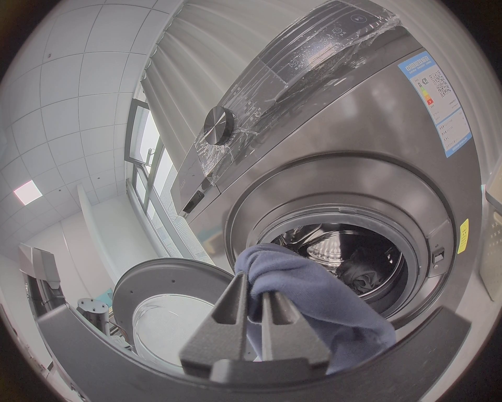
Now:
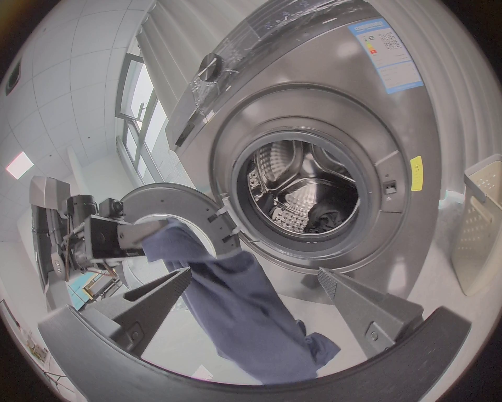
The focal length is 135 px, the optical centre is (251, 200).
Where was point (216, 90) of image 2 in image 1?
[229, 156]
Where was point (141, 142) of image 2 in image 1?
[150, 186]
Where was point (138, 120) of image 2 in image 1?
[147, 165]
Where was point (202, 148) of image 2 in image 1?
[215, 221]
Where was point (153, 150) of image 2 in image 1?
[161, 194]
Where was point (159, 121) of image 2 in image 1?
[166, 168]
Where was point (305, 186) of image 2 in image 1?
[329, 239]
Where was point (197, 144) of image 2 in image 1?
[208, 215]
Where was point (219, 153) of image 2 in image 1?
[237, 228]
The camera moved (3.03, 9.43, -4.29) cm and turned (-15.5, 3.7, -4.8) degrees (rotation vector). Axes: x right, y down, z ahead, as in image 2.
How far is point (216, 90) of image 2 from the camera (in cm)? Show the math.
Match in image 1: (229, 156)
Lens distortion: too large to triangulate
Estimated depth ~ 21.4 cm
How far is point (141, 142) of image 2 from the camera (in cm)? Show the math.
Match in image 1: (150, 186)
Lens distortion: too large to triangulate
Estimated depth ~ 204.7 cm
